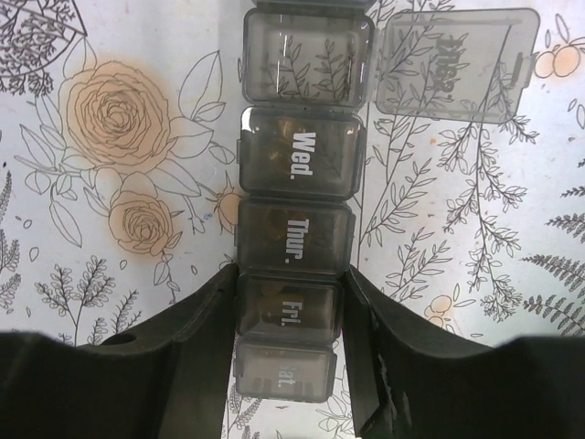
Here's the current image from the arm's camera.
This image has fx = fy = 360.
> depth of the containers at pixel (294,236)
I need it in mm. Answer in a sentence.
Its depth is about 121 millimeters.
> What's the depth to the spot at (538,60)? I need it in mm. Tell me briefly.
About 128 millimeters.
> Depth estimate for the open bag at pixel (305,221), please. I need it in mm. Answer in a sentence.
I can't spot any open bag.
